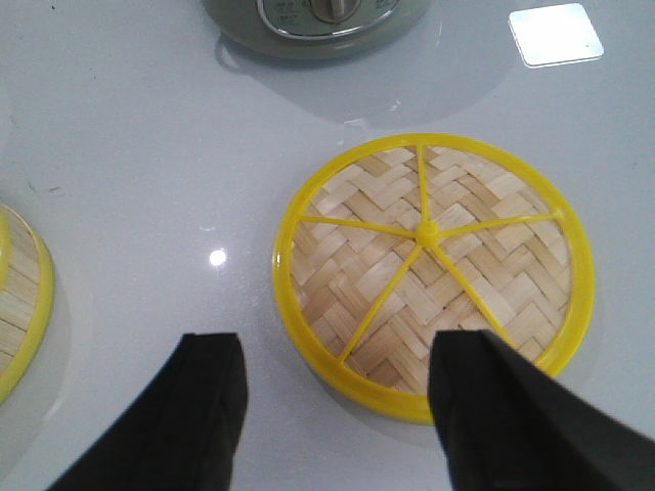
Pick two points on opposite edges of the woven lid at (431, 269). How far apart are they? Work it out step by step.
Real size ≈ 21.6 cm
Opposite edges: (286, 325), (574, 215)
Size in pixels = √((574 − 286)² + (325 − 215)²) = 308 px
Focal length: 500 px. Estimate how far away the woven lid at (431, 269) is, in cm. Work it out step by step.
Depth = focal length × real size / size in pixels = 500 × 21.6 / 308 = 35.1 cm
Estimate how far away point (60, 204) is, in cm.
43.7
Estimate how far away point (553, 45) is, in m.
0.470
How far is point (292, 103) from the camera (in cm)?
46.8
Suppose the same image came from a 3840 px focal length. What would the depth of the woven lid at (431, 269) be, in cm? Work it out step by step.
Depth = focal length × real size / size in pixels = 3840 × 21.6 / 308 = 269.3 cm
